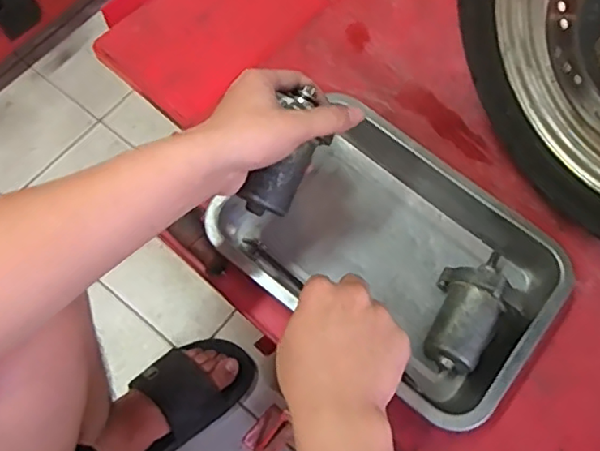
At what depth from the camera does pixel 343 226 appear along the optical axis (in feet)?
1.953

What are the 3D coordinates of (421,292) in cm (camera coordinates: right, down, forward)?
(11.8, 6.5, 57.4)

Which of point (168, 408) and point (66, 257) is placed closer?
point (66, 257)

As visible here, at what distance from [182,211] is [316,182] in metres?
0.226

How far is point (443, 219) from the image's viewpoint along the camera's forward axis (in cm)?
60.5

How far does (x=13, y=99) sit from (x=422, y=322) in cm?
81.4

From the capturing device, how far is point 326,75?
663 mm

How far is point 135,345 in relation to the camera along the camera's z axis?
865 mm

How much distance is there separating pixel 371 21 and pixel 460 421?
454 millimetres

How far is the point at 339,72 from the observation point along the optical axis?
0.666 metres

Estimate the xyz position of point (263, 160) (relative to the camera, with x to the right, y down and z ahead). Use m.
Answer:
(-0.027, -0.047, 0.427)

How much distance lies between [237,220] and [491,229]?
25.2 cm

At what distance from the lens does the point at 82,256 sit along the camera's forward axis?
36.0cm

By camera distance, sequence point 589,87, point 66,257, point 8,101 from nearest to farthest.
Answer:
point 66,257
point 589,87
point 8,101

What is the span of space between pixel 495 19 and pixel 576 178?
0.542 feet

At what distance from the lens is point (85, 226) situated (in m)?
0.360

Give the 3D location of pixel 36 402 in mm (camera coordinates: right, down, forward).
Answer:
(-174, 117, 391)

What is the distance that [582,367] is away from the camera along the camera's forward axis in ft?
1.822

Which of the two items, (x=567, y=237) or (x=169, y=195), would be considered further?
(x=567, y=237)

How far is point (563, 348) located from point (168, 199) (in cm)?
40.2

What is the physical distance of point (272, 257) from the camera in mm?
576

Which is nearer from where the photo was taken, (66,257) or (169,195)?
(66,257)

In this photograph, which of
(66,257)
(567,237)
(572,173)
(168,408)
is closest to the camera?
(66,257)
